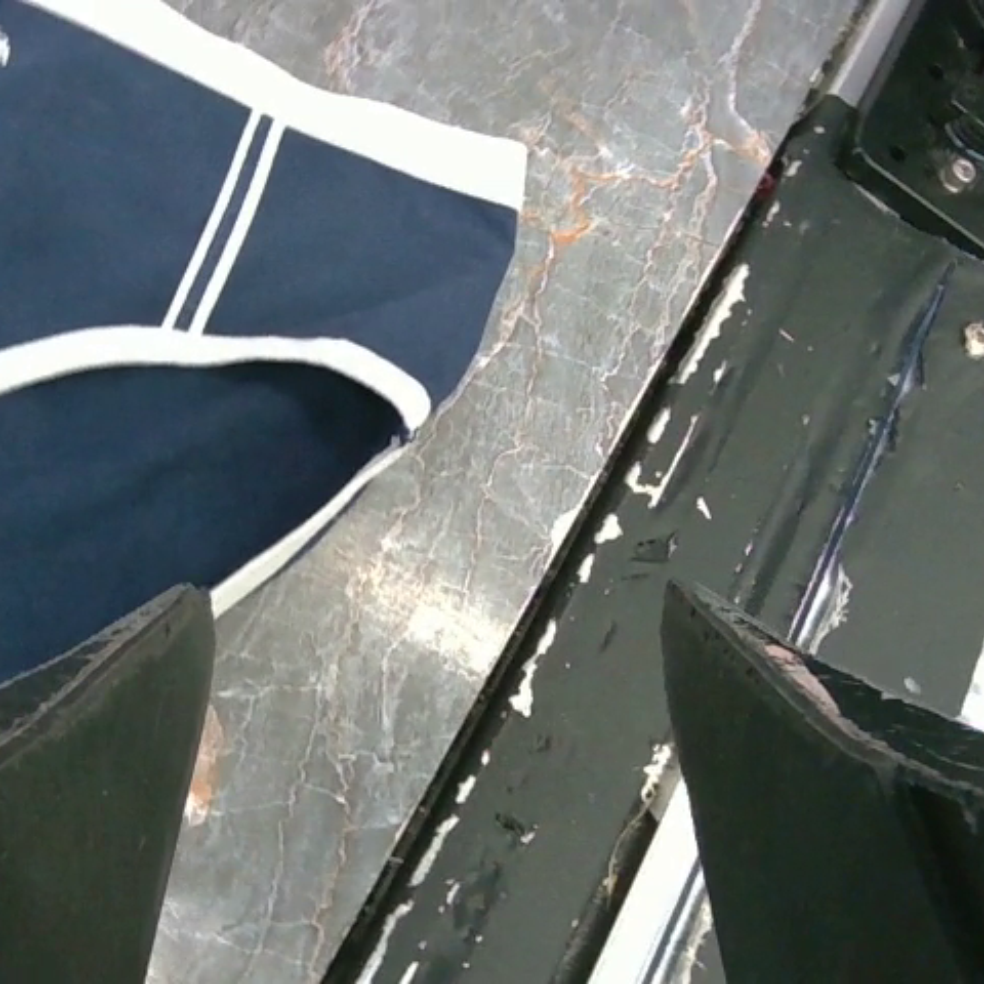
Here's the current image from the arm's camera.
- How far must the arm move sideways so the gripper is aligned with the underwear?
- 3.7 inches left
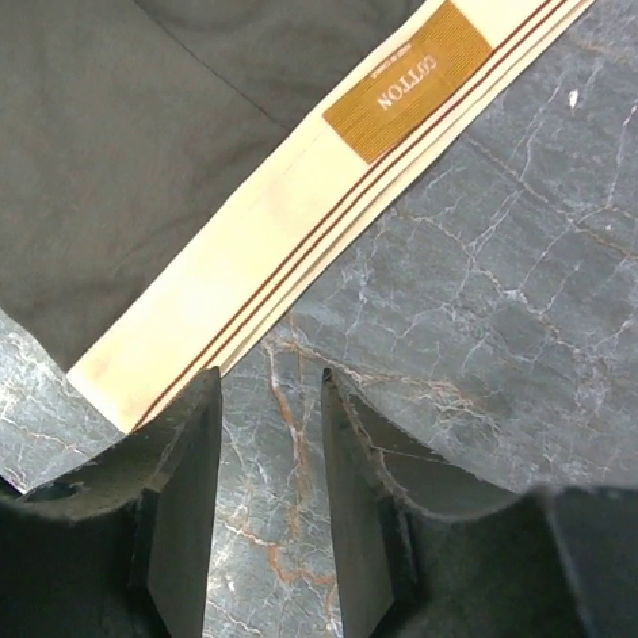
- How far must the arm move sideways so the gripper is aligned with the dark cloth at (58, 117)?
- 2.9 inches left
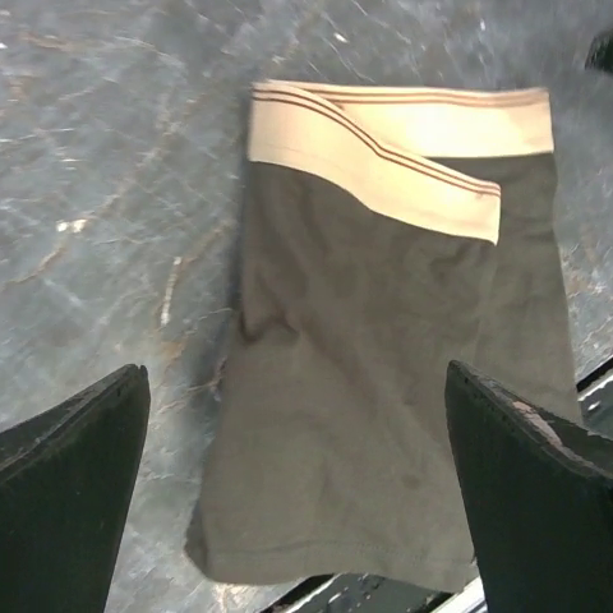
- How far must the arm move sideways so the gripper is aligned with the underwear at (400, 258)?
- 2.1 inches right
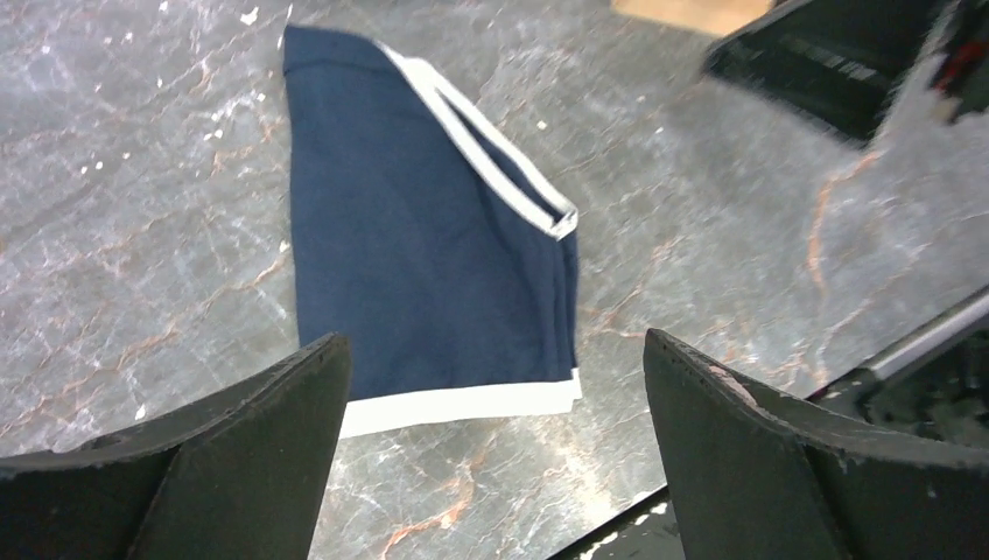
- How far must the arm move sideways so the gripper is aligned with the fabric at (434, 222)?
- 1.4 inches left
